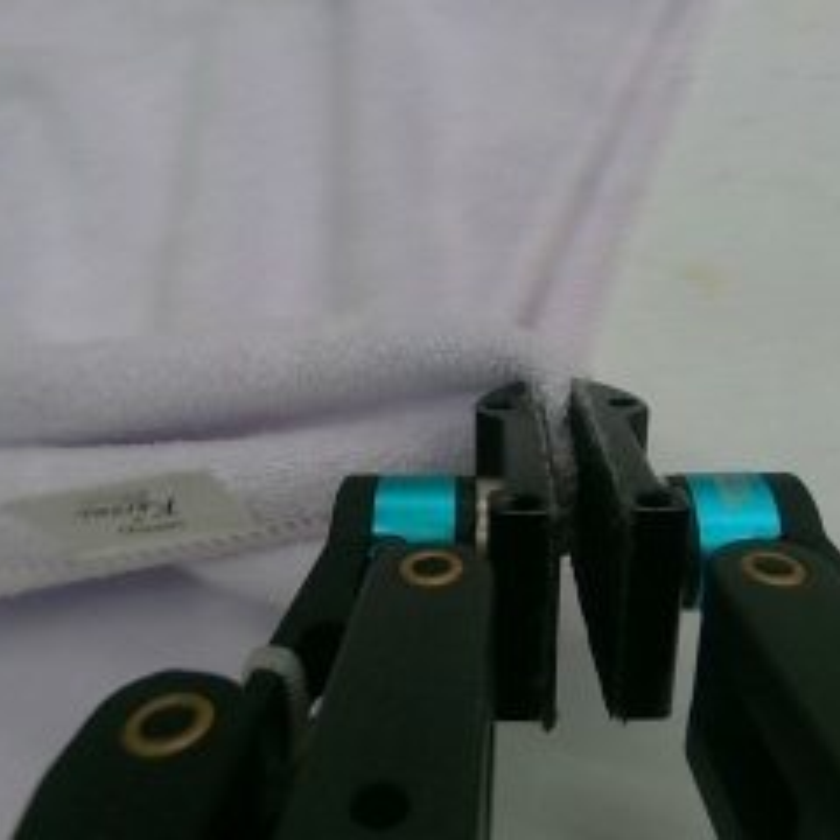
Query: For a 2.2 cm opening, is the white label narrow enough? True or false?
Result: True.
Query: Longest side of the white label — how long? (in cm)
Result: 3.3
